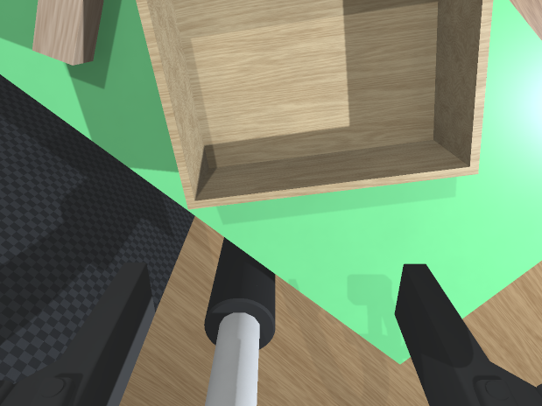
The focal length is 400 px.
Which is the more distant of the block at [67, 26] and the bin at [318, 89]? Answer in a sentence.
=> Between the block at [67, 26] and the bin at [318, 89], the one lying at greater depth is the bin.
the depth at the spot at [200, 304]? Answer in a sentence.
=> Along the camera's viewing axis, the spot at [200, 304] is 137 centimeters out.
Estimate the distance between the camera and the spot at [186, 101]. Tell me briefly.
=> The scene depth at the spot at [186, 101] is 36 centimeters.
Which of these is closer to the viewer: the spot at [158, 229] or the spot at [306, 130]? Answer in a sentence.
=> Of the spot at [158, 229] and the spot at [306, 130], the camera is closer to the spot at [306, 130].
Distance of the spot at [175, 17] from the lens? Answer in a sentence.
=> The z-distance from the camera to the spot at [175, 17] is 36 centimeters.
I want to know how far the spot at [182, 57] is from the camera. Answer in a sentence.
=> Relative to the camera, the spot at [182, 57] sits at a depth of 37 centimeters.
How much distance separates the camera from the spot at [520, 143]? Tell me briefly.
=> The spot at [520, 143] sits 41 centimeters from the camera.
distance from the bin at [318, 89] to the block at [67, 26]? Answer in a sentence.
=> The distance of the bin at [318, 89] from the block at [67, 26] is about 23 centimeters.
